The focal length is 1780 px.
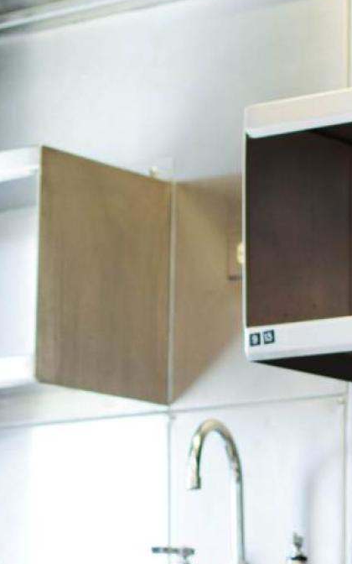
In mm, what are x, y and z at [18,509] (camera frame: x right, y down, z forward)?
(-338, 485, 3777)

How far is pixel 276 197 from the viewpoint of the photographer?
3.28 m

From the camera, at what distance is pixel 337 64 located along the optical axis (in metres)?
3.58

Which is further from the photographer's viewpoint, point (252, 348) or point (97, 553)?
point (97, 553)

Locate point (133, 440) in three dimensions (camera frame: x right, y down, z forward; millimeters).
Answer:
(-88, 327, 3673)

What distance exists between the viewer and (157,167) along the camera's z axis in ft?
12.4

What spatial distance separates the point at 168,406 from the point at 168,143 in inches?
22.4

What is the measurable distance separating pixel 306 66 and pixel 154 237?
0.47m

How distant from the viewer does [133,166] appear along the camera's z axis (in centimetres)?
381

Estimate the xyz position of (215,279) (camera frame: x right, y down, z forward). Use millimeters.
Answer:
(82, -6, 3663)

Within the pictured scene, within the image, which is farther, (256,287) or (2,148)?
(2,148)

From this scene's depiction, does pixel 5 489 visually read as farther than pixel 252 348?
Yes

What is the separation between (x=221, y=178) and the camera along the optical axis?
3695mm

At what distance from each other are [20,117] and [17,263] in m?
0.43

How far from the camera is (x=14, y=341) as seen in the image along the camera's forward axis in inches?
145

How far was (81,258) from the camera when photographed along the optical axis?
3.57 meters

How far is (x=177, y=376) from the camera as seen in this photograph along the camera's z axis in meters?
3.66

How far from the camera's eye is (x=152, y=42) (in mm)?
3866

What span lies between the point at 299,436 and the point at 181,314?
406mm

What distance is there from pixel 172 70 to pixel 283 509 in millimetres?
995

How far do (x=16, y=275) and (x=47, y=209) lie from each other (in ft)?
0.86
